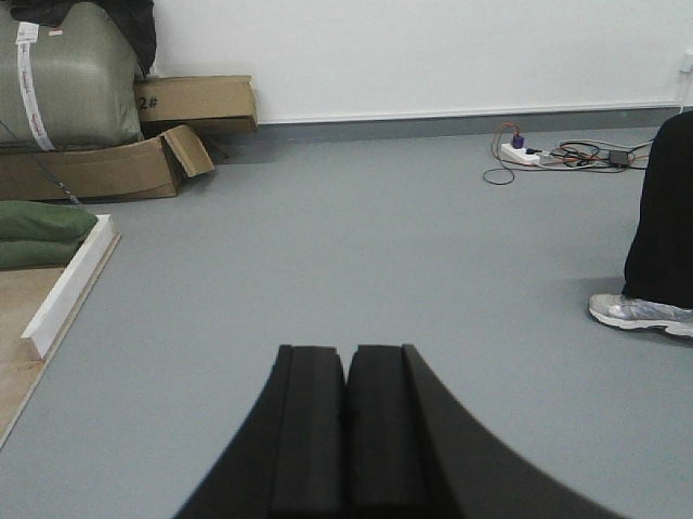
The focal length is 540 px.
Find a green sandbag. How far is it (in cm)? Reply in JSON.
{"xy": [39, 233], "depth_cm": 172.6}
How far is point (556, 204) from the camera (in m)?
2.12
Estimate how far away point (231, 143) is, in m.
2.71
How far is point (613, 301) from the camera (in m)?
1.49
